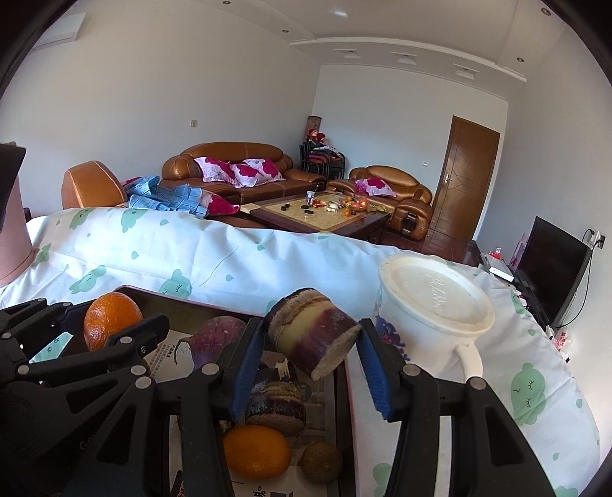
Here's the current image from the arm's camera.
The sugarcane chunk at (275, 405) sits 11.5 cm from the camera.
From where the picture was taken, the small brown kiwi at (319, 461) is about 9.7 cm away.
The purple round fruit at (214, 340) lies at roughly 13.7 cm from the camera.
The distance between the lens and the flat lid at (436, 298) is 15.0 cm.
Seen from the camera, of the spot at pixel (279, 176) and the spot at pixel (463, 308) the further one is the spot at pixel (279, 176).
